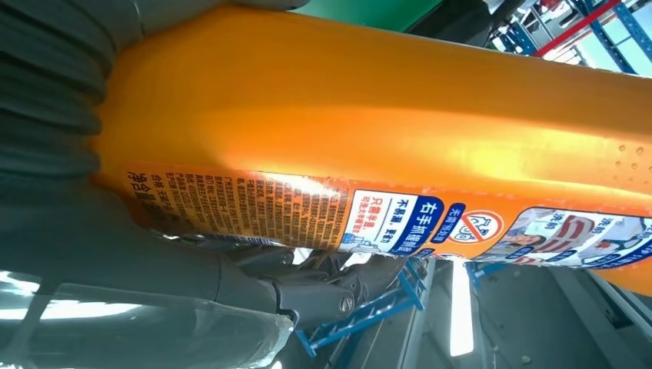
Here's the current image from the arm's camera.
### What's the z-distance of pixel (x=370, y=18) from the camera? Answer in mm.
546

